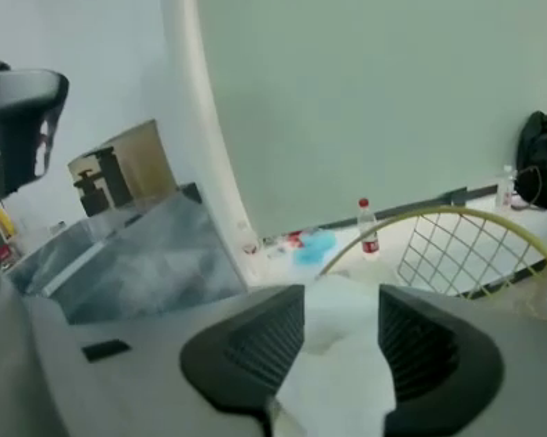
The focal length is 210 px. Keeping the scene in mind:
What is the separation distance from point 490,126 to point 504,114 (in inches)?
4.27

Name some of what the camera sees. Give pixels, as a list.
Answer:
- basket (479,242)
- white towel (341,386)

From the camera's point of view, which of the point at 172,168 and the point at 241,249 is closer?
the point at 172,168

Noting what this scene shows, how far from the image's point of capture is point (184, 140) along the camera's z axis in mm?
576

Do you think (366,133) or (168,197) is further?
(366,133)

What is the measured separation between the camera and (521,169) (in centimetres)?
49.7

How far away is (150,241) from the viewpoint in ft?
1.507

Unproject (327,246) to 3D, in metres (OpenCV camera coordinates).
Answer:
(0.207, 0.116, 0.810)

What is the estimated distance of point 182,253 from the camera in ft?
1.749

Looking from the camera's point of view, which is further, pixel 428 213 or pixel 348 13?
pixel 348 13

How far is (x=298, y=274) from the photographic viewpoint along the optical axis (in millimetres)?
774

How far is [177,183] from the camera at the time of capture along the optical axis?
2.106 ft

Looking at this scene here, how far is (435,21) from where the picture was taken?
0.375 m

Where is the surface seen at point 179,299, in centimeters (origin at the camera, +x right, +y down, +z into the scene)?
(-22.6, 19.1, 50.1)

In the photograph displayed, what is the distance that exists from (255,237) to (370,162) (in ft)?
1.628

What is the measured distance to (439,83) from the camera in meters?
0.480

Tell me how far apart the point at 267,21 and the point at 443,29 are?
63.2cm

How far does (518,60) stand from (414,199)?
33.22 inches
